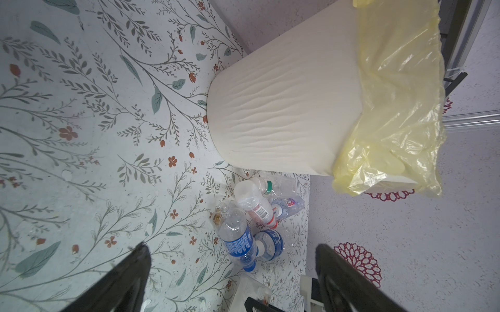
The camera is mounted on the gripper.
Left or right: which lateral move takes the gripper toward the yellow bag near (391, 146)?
Right.
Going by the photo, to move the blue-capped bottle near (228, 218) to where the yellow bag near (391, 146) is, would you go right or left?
Right.
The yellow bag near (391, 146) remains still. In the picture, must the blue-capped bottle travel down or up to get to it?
Up.
